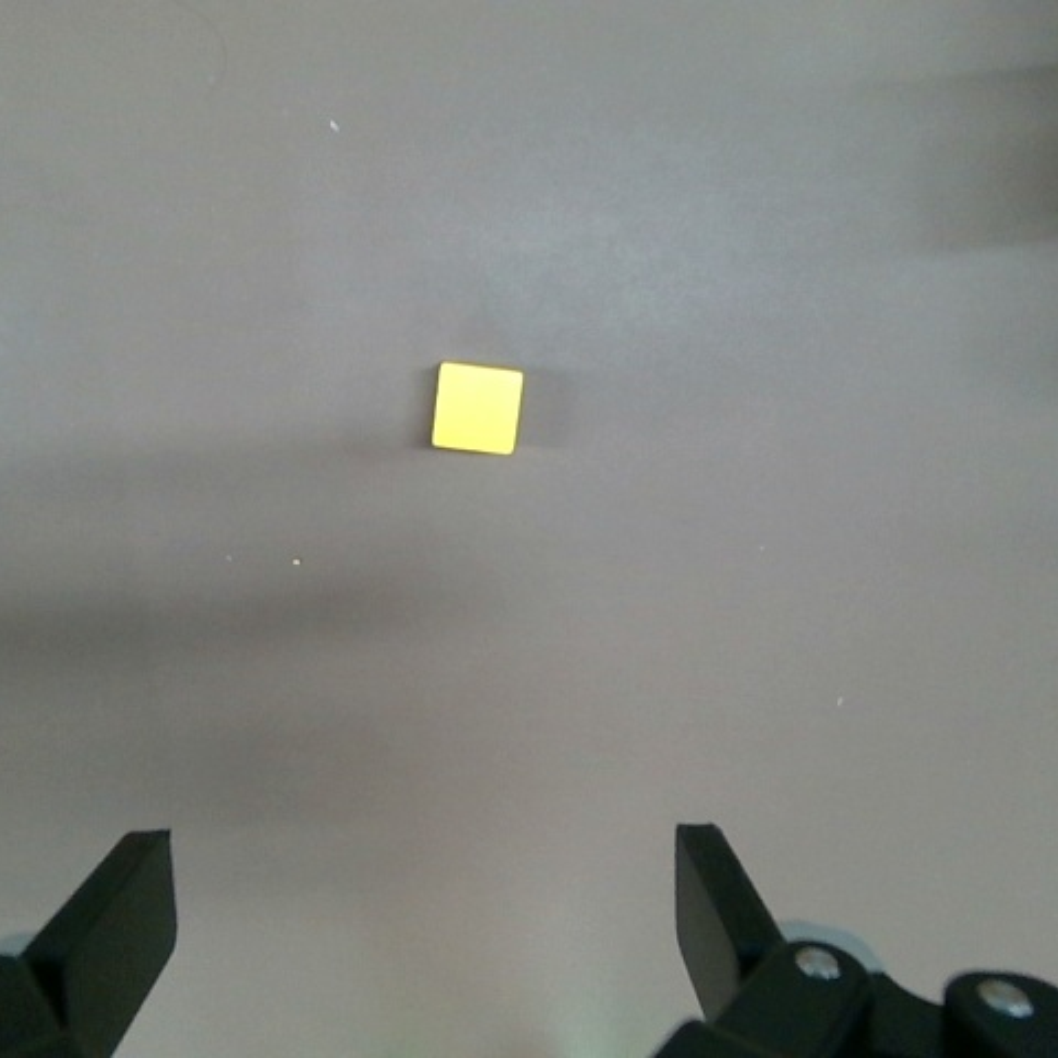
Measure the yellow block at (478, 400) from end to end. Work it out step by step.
Actual size ≈ 5.0 cm
Edges: (473, 451), (482, 366)
Size in the image = √((482 - 473)² + (451 - 366)²) = 85 px
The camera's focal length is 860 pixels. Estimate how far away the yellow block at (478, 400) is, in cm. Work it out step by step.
Distance = focal length × actual size / size in the image = 860 × 5.0 / 85 = 50.6 cm
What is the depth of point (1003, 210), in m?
0.527
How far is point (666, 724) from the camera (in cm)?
60.2
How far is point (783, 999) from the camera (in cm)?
9.8
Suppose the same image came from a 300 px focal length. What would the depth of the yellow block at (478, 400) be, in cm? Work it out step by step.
Distance = focal length × actual size / size in the image = 300 × 5.0 / 85 = 17.6 cm
